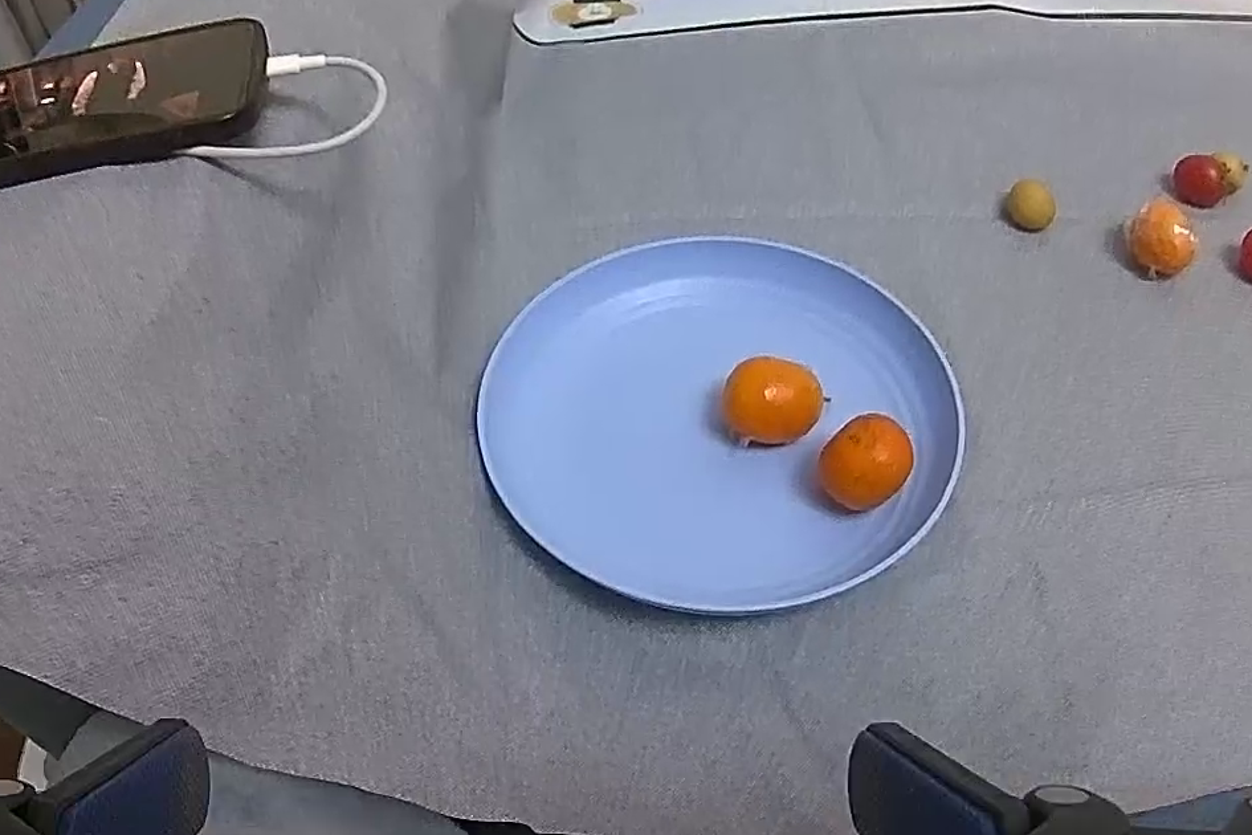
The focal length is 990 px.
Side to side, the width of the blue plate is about 20 cm.
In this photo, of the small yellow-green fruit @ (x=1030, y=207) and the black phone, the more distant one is the small yellow-green fruit.
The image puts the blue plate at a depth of 40 cm.
